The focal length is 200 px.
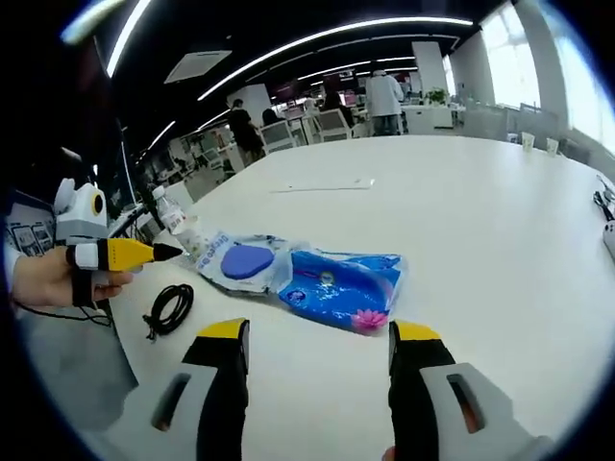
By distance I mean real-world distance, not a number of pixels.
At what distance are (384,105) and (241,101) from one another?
2.568 metres

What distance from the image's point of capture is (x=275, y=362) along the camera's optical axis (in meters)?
0.180

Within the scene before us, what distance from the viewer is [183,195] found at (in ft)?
5.996

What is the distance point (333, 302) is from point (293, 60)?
230.98 inches

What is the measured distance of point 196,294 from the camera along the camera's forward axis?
29.7 centimetres

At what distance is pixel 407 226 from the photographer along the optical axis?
0.997ft

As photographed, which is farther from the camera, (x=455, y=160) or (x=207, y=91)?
(x=207, y=91)

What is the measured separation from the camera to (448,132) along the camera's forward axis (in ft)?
9.626

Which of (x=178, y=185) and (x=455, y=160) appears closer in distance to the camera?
(x=455, y=160)

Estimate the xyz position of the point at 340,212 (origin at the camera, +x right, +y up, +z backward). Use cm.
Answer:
(4.6, 4.1, -38.9)

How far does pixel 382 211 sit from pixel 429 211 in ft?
0.282

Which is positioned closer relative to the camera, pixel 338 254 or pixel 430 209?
pixel 338 254

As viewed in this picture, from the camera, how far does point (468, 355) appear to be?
0.125 m

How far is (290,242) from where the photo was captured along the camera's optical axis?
1.072 feet

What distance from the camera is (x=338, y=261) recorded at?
233mm

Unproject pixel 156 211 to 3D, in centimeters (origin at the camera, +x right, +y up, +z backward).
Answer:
(-70.1, 9.6, -67.4)

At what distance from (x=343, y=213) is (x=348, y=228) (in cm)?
5.0
